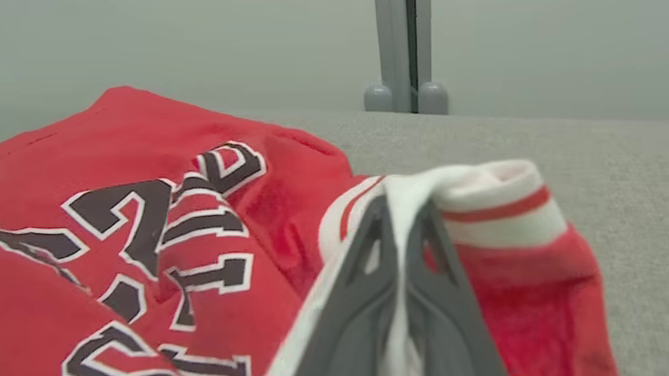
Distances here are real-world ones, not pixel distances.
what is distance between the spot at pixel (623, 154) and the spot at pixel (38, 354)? 29.4 cm
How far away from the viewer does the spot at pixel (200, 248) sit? 17.9 cm
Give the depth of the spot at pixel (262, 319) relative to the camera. 16.1 cm
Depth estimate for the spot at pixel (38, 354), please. 18.1 cm
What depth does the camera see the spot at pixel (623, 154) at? 27.1 cm
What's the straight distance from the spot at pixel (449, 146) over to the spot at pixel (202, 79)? 49.6 cm
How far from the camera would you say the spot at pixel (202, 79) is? 71.0 cm
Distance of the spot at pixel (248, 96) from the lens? 70.2 cm
